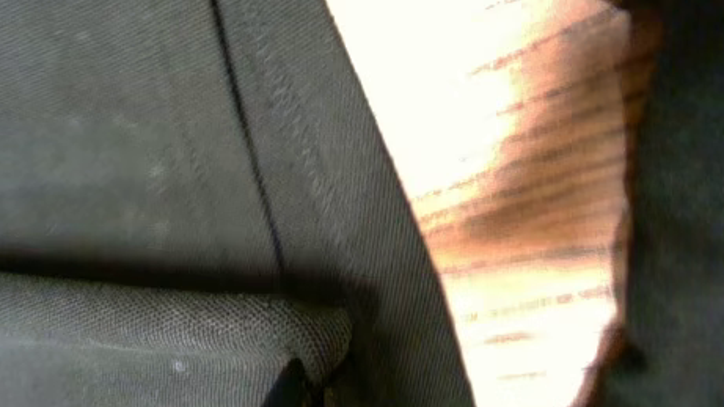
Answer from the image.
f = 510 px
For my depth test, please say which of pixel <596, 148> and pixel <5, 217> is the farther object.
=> Pixel <5, 217>.
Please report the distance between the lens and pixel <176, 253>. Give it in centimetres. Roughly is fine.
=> 12cm.
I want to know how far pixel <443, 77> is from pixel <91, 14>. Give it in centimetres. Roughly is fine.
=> 8cm.
